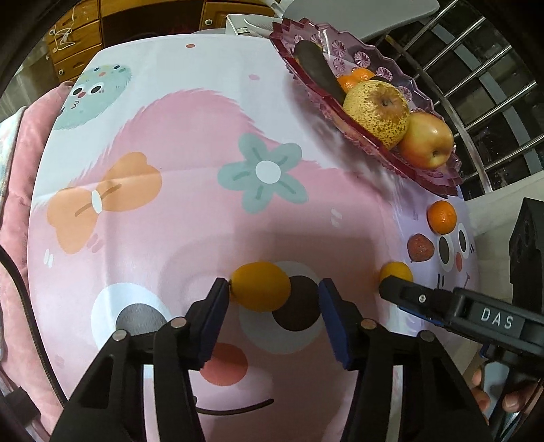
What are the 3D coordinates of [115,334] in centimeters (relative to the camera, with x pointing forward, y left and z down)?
(6.1, 6.4, 4.3)

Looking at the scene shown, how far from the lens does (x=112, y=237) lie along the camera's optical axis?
0.373ft

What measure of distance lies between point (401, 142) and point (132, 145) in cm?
24.5

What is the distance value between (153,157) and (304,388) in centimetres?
21.2

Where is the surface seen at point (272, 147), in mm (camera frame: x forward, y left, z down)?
(169, -2, -71)

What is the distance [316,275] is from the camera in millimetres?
153

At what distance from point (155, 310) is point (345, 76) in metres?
0.30

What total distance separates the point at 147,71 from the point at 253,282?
244 millimetres

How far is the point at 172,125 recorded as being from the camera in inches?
5.73

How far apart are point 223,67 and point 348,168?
0.18 metres

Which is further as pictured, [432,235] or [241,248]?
[432,235]

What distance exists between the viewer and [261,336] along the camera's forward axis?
0.425ft

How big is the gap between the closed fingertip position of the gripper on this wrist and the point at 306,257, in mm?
38

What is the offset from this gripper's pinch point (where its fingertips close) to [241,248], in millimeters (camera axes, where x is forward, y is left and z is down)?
(10, 20, -23)

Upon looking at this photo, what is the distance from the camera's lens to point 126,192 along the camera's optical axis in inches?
4.85

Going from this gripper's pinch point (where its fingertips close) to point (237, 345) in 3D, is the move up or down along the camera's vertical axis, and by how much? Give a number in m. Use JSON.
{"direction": "down", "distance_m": 0.041}

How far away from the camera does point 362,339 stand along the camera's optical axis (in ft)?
0.22

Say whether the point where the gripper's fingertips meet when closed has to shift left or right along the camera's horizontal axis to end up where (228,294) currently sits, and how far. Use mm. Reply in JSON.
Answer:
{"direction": "left", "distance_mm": 23}

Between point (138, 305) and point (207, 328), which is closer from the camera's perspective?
point (207, 328)

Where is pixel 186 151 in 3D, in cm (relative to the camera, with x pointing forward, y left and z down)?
(14.4, 6.5, -6.1)

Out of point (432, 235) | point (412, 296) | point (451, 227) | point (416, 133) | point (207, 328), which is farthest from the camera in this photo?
point (432, 235)

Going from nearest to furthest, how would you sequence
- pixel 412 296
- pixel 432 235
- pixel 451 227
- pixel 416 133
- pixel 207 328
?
pixel 207 328, pixel 412 296, pixel 416 133, pixel 451 227, pixel 432 235

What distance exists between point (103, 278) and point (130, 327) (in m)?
0.04

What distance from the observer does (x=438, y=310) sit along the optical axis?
0.09m

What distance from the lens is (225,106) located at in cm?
16.6

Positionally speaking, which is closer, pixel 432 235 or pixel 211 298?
pixel 211 298

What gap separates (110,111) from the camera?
0.13 meters
